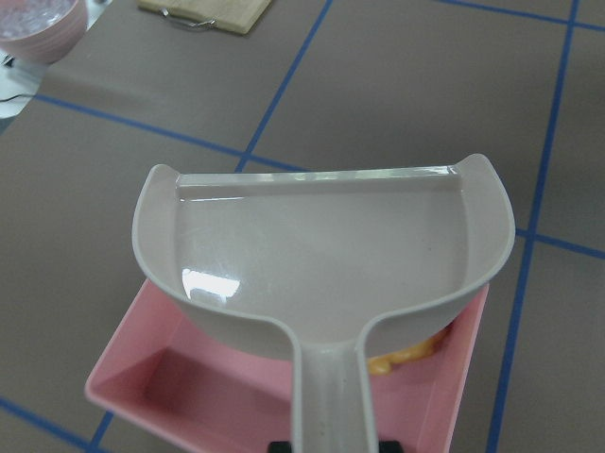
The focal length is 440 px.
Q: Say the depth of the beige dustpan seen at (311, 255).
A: 28.0 cm.
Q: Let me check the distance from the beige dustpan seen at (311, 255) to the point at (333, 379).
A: 12.0 cm.
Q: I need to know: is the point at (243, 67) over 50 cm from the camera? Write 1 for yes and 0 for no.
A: 1
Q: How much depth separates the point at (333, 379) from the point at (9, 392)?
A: 34.9 cm.
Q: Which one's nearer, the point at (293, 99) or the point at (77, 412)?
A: The point at (77, 412).
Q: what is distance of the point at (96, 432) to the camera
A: 48.9 cm.
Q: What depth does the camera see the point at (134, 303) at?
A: 44.5 cm.
